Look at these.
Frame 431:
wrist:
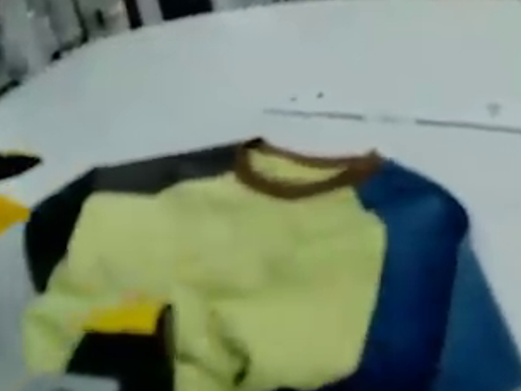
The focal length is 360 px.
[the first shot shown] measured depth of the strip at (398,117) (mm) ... 336
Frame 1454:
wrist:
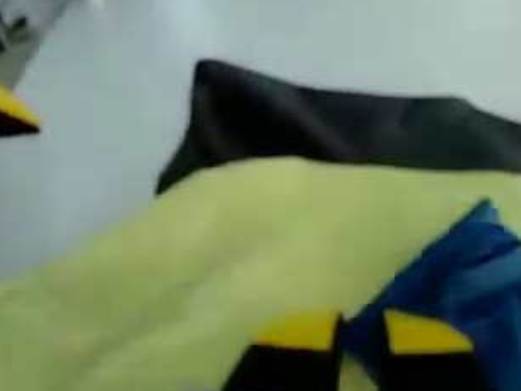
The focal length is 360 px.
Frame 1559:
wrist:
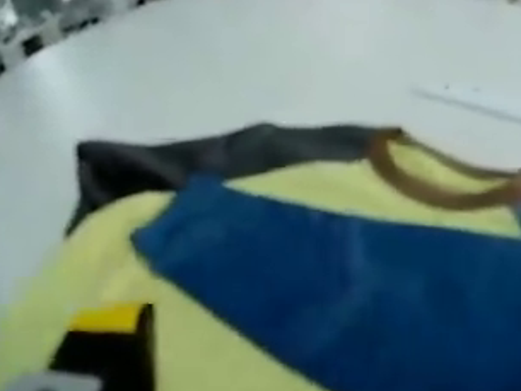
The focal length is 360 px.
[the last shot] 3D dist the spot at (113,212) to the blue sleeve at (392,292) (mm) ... 218
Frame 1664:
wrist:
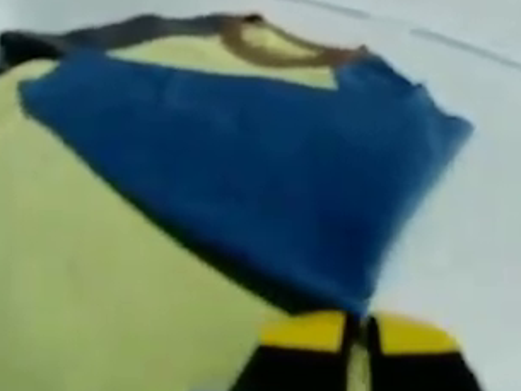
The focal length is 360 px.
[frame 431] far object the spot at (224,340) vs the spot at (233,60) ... spot at (233,60)
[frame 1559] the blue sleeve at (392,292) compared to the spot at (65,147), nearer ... blue sleeve at (392,292)
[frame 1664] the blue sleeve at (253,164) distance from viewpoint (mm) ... 153
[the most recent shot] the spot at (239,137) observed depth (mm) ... 164
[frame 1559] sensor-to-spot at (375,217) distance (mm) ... 205
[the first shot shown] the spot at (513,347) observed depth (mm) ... 139
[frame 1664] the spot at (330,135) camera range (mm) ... 157
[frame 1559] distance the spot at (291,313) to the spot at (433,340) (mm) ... 71
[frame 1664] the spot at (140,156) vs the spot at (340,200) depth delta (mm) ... 31
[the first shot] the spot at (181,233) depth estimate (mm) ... 293
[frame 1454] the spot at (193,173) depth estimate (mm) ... 228
